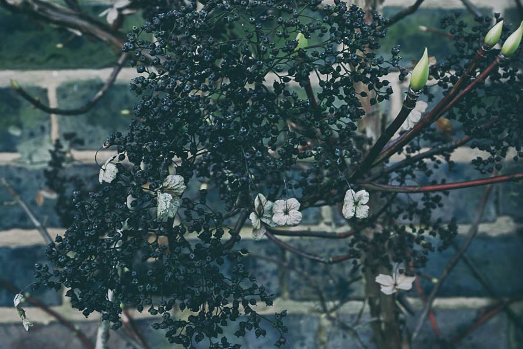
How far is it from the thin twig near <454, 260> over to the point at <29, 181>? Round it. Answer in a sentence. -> The point at <29, 181> lies at a distance from the thin twig near <454, 260> of about 48 cm.
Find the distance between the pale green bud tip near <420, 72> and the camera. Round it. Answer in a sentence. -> The photo places the pale green bud tip near <420, 72> at a depth of 60 cm.
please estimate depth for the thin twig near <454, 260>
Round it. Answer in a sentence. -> The thin twig near <454, 260> is at a depth of 89 cm.
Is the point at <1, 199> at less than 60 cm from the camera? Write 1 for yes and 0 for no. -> 0
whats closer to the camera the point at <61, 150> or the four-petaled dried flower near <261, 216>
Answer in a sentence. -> In the comparison between the point at <61, 150> and the four-petaled dried flower near <261, 216>, the closer to the camera is the four-petaled dried flower near <261, 216>.
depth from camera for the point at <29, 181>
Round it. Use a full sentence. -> The distance between the camera and the point at <29, 181> comes out to 94 cm.
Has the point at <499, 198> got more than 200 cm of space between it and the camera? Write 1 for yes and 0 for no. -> 0
